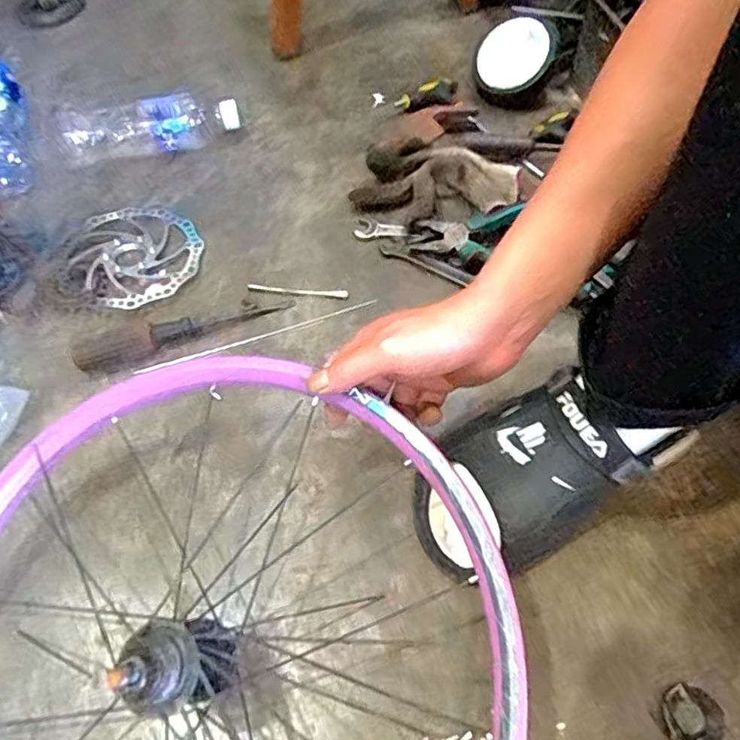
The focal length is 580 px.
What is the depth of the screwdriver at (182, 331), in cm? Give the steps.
Edges: (81, 372), (289, 303)
Real size across the line of sight ≈ 21.6 cm
Apparent size = √((289 − 81)² + (372 − 303)²) = 219 px
Distance from the camera = focal length × real size / apparent size = 580 × 21.6 / 219 = 57.2 cm
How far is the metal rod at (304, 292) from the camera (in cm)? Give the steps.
Edges: (247, 288), (348, 295)
Real size across the line of sight ≈ 10.7 cm
Apparent size = √((348 − 247)² + (295 − 288)²) = 101 px
Distance from the camera = focal length × real size / apparent size = 580 × 10.7 / 101 = 61.4 cm
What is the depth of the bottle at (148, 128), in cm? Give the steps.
Edges: (62, 141), (240, 113)
Real size across the line of sight ≈ 22.1 cm
Apparent size = √((240 − 62)² + (141 − 113)²) = 180 px
Distance from the camera = focal length × real size / apparent size = 580 × 22.1 / 180 = 71.2 cm
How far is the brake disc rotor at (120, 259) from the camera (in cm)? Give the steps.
Edges: (57, 256), (203, 256)
Real size across the line of sight ≈ 15.9 cm
Apparent size = 203 − 57 = 146 px
Distance from the camera = focal length × real size / apparent size = 580 × 15.9 / 146 = 63.2 cm
